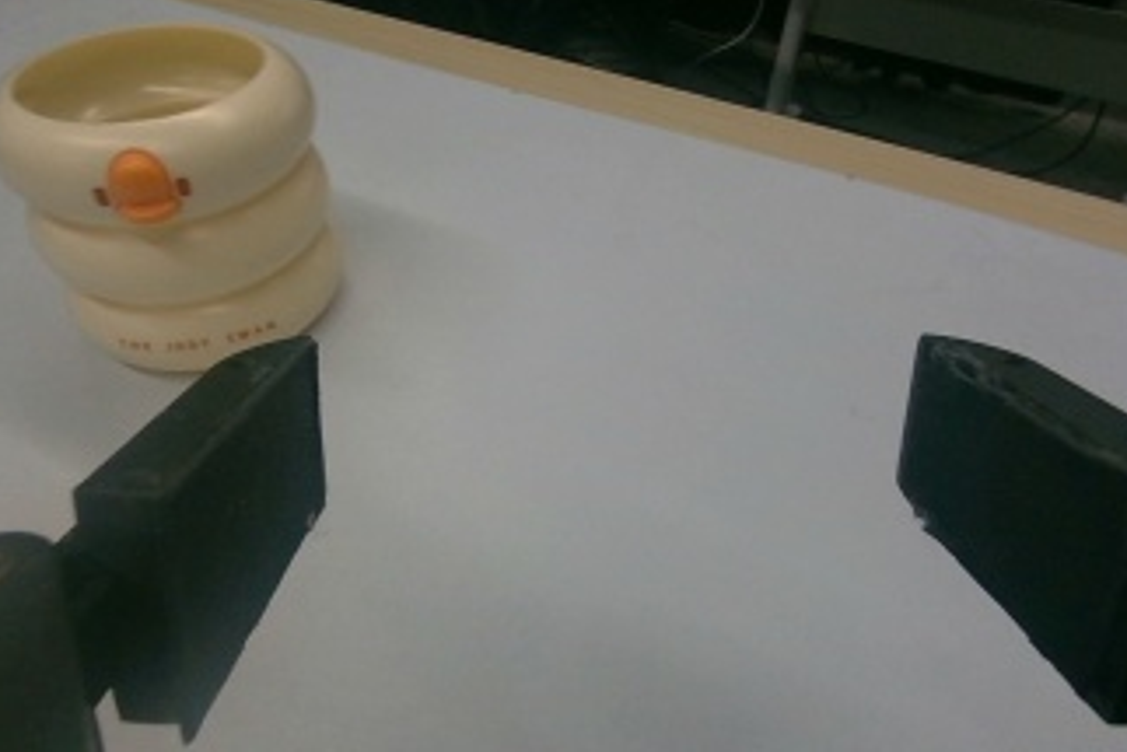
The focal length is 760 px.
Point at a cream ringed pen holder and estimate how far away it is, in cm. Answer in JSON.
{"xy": [162, 190], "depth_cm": 22.0}
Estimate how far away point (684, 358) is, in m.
0.294
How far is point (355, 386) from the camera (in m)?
0.279
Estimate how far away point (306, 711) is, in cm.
19.5
